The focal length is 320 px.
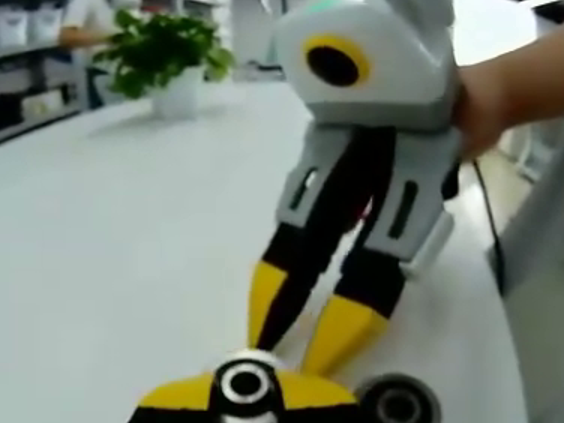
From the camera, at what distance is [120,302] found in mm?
179

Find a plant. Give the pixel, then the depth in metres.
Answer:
[161, 56], 0.635 metres

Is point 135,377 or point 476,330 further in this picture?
point 476,330

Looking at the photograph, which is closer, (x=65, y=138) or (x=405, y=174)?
(x=405, y=174)

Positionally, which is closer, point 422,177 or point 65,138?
point 422,177

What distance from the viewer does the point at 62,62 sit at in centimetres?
210.2

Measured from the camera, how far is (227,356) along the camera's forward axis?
0.129 m

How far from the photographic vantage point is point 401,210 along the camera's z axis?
0.126 metres

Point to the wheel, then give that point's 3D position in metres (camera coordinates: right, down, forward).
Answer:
(246, 387), at (-0.013, 0.072, 0.116)

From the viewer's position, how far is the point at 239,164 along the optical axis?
1.356ft

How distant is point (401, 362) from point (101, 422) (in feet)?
0.499

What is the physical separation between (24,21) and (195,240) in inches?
88.84

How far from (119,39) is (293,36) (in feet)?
2.392

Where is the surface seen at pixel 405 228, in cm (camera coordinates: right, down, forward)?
(5.0, 0.6, 12.1)

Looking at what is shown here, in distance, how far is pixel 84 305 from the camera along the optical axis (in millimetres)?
172

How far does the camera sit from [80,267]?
0.208 m

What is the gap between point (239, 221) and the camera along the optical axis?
0.912 feet

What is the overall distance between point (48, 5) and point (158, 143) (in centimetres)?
263.2

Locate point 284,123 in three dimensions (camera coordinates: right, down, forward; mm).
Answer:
(8, -183, 649)
